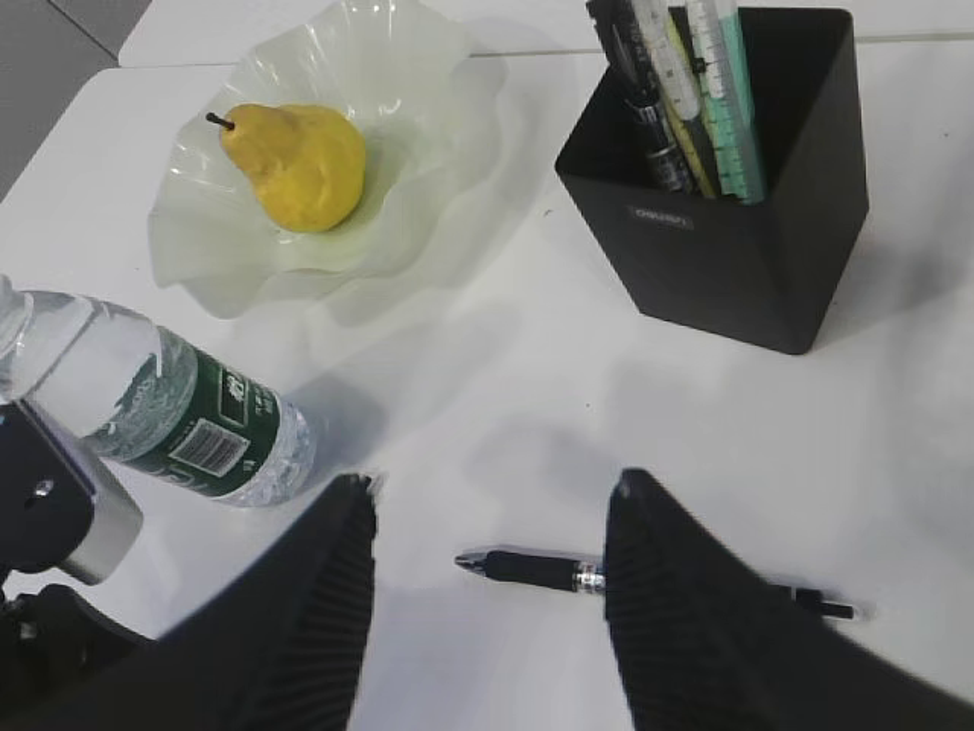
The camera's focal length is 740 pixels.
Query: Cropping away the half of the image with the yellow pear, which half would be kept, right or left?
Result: right
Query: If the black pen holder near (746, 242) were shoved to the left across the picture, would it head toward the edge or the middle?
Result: the middle
